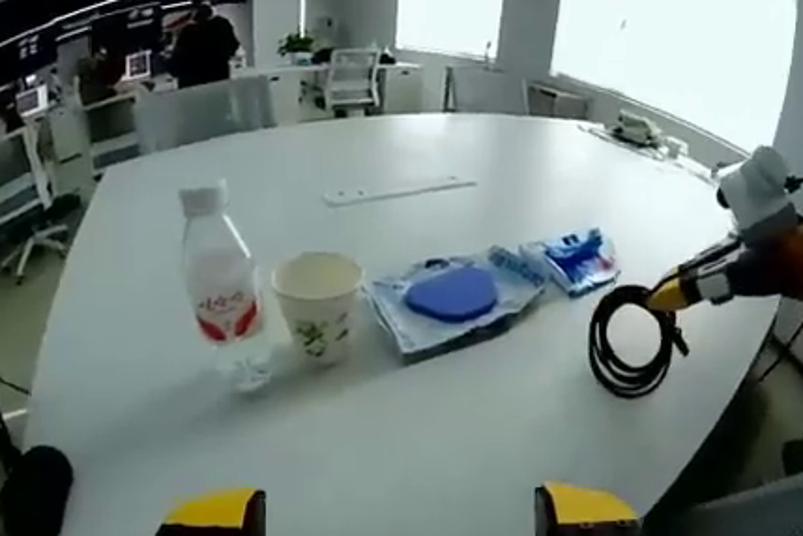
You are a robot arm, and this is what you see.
### Give me the longest visible dimension of the cup seen at [317, 283].
87 mm

### Please tell me the depth of the bottle seen at [216, 257] as seen from the camera.
235 mm

### Quick one: is the cup seen at [317, 283] under 100 mm wide? Yes or no?
yes

### Distance of the cup seen at [317, 283] from the lens?
339 mm

